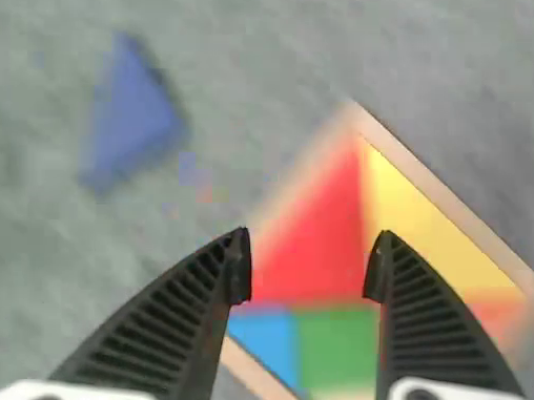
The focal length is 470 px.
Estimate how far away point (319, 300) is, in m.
0.20
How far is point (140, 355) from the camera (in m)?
0.09
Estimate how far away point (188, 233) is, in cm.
20.8
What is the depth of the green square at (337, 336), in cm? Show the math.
Actual span ≈ 3.4 cm
Edge pixels: (335, 307), (341, 388)
Span in the image = √((341 − 335)² + (388 − 307)²) = 81 px
Depth = focal length × actual span ÷ span in the image = 470 × 3.4 ÷ 81 = 19.7 cm
